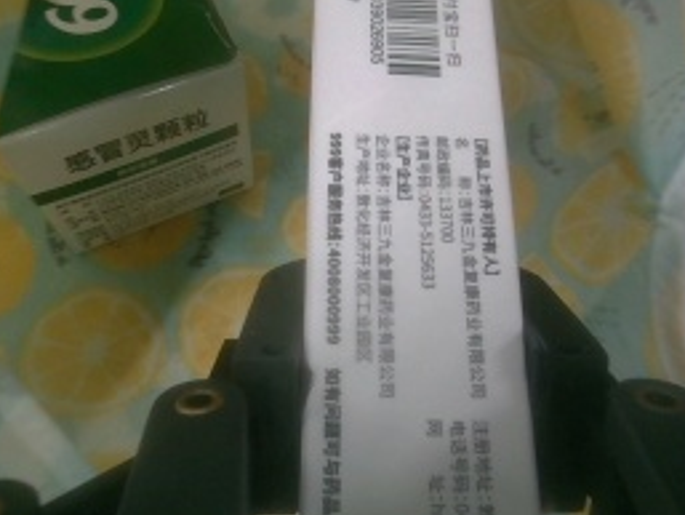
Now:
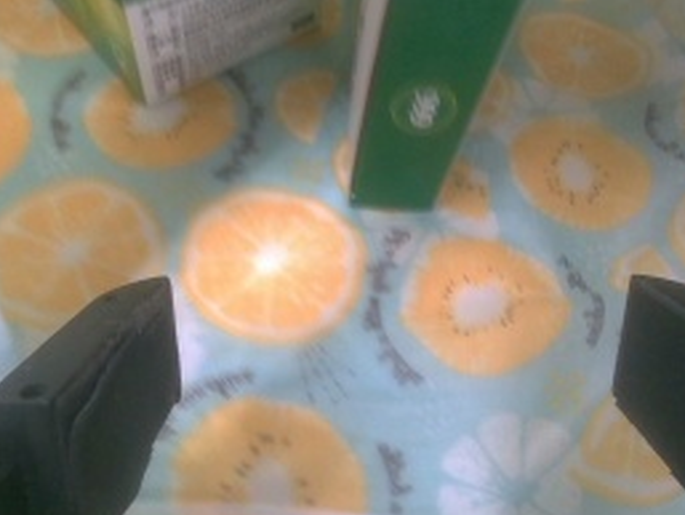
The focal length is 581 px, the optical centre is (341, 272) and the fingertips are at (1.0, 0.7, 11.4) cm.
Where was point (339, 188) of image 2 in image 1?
[289, 250]
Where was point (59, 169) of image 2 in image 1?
[64, 281]
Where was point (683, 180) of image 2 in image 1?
[558, 193]
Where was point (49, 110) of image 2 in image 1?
[43, 231]
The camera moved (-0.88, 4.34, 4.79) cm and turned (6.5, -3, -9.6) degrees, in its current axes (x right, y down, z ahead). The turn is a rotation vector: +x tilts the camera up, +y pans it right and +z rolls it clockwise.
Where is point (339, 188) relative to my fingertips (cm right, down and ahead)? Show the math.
Same point in image 1: (289, 250)
Lens distortion: small
Corrected for the turn = (289, 250) rotated by (-6.5, 3, 9.6) degrees = (318, 310)
Shift in y = 310 - 188 = 122 px
Pixels from centre = 310 - 272 = 38 px
Depth = (focal length * move down - pixels from centre * move ahead) / shift = (581 * 4.34 - 38 * 4.79) / 122 = (2521.54 - 182.02) / 122 = 2339.52 / 122 = 19.2 cm
Right of the camera = (x - centre x) * depth / focal length = (339 - 341) * 19.2 / 581 = -0.1 cm
Down from the camera = (y - centre y) * depth / focal length = (188 - 272) * 19.2 / 581 = -2.8 cm
From the fingertips = (right, down, depth) - fingertips = (-0.1, -2.8, 19.2) - (1.0, 0.7, 11.4) = (-1.1, -3.5, 7.8) cm
If I closed now, would that point be between the fingertips? no
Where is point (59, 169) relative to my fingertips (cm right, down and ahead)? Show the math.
Same point in image 1: (64, 281)
Lens distortion: small
Corrected for the turn = (64, 281) rotated by (-6.5, 3, 9.6) degrees = (96, 303)
Shift in y = 303 - 169 = 134 px
Pixels from centre = 303 - 272 = 31 px
Depth = (focal length * move down - pixels from centre * move ahead) / shift = (581 * 4.34 - 31 * 4.79) / 134 = (2521.54 - 148.49) / 134 = 2373.05 / 134 = 17.7 cm
Right of the camera = (x - centre x) * depth / focal length = (59 - 341) * 17.7 / 581 = -8.6 cm
Down from the camera = (y - centre y) * depth / focal length = (169 - 272) * 17.7 / 581 = -3.1 cm
From the fingertips = (right, down, depth) - fingertips = (-8.6, -3.1, 17.7) - (1.0, 0.7, 11.4) = (-9.6, -3.8, 6.3) cm
If I closed now, would that point be between the fingertips? no
